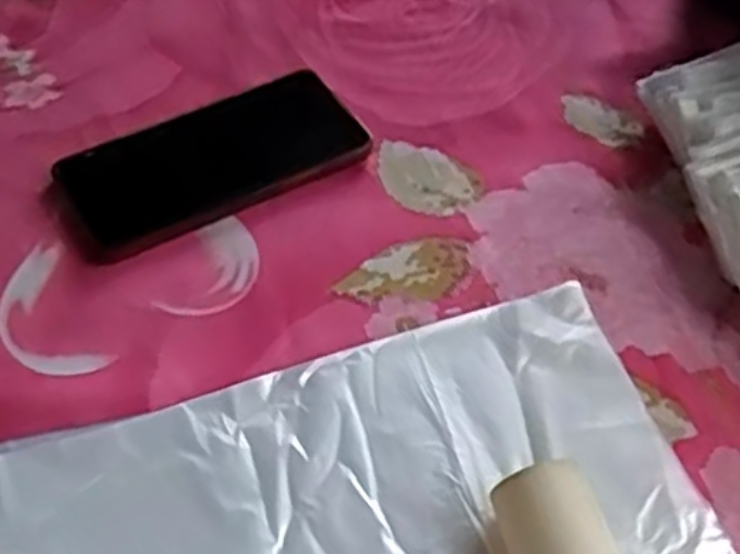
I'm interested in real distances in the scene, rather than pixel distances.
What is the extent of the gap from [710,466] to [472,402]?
0.108 m

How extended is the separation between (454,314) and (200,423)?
0.444ft

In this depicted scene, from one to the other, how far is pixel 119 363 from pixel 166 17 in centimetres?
25.5

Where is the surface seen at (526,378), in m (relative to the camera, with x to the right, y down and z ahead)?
(0.071, 0.047, 0.414)

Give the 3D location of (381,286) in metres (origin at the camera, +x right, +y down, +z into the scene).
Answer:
(0.005, 0.006, 0.454)

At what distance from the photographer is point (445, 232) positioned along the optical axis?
1.563ft

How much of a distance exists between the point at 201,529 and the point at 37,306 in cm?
14.9

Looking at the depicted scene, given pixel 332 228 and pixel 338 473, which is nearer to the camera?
pixel 338 473

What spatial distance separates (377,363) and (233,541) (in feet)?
0.348

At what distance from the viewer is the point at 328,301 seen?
0.446 m

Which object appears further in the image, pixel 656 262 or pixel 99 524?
pixel 656 262

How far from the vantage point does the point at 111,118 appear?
0.520 metres

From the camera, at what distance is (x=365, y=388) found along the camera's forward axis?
1.330 ft

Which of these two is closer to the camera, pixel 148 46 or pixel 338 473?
pixel 338 473

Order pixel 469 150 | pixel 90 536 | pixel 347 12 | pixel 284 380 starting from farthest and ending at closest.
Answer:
1. pixel 347 12
2. pixel 469 150
3. pixel 284 380
4. pixel 90 536

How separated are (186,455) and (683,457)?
0.720ft

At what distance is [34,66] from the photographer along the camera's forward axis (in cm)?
54.6

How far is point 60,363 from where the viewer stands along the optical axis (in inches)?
16.24

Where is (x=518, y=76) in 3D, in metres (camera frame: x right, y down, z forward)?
(0.087, -0.119, 0.553)

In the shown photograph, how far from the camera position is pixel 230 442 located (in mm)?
388

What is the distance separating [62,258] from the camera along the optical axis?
457mm

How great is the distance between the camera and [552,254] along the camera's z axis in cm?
47.0

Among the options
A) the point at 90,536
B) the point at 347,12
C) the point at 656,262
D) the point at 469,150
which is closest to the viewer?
the point at 90,536
